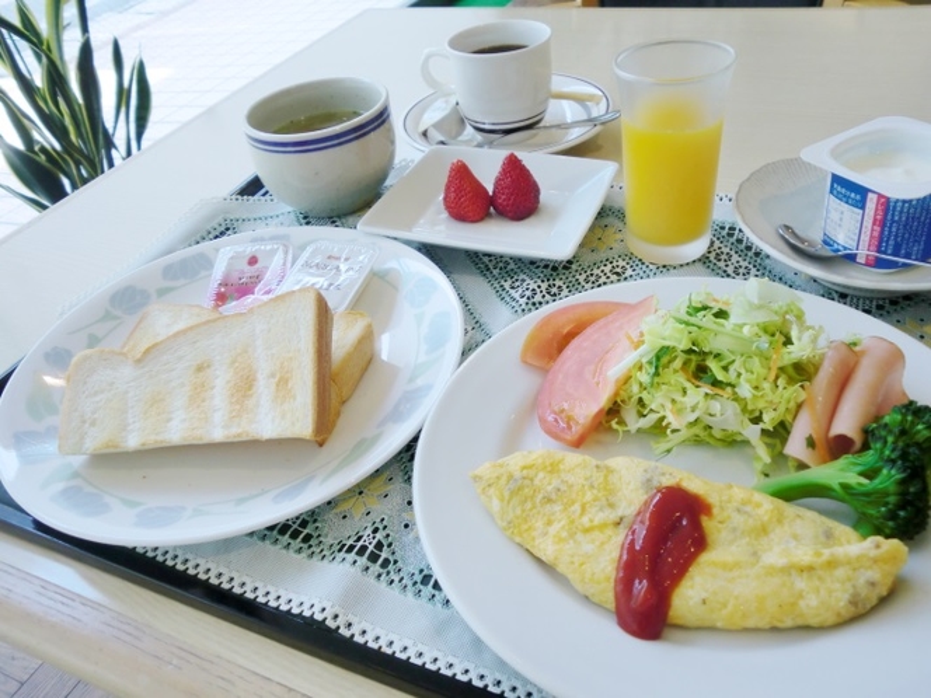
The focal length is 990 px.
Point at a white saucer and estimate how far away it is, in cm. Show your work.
Pixel: (537, 138)
Edge pixels: (404, 124), (609, 110)
Apparent size = √((609 - 404)² + (124 - 110)²) = 205 px
Physical size ≈ 13.9 cm
Distance from the camera = focal length × physical size / apparent size = 990 × 13.9 / 205 = 67.1 cm
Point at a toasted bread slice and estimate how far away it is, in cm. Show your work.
Pixel: (208, 381)
Edge pixels: (62, 418), (331, 356)
Apparent size = √((331 - 62)² + (418 - 356)²) = 276 px
Physical size ≈ 12.7 cm
Distance from the camera = focal length × physical size / apparent size = 990 × 12.7 / 276 = 45.6 cm
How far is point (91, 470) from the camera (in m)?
0.445
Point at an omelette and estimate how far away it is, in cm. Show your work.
Pixel: (734, 559)
Edge pixels: (477, 488), (889, 589)
Apparent size = √((889 - 477)² + (589 - 488)²) = 424 px
Physical size ≈ 15.9 cm
Distance from the camera = focal length × physical size / apparent size = 990 × 15.9 / 424 = 37.1 cm
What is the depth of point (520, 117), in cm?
63.1
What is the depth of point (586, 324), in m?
0.468
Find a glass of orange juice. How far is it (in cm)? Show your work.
Pixel: (670, 143)
Edge pixels: (665, 264), (676, 39)
Apparent size = √((676 - 665)² + (264 - 39)²) = 225 px
Physical size ≈ 11.5 cm
Distance from the camera = focal length × physical size / apparent size = 990 × 11.5 / 225 = 50.6 cm
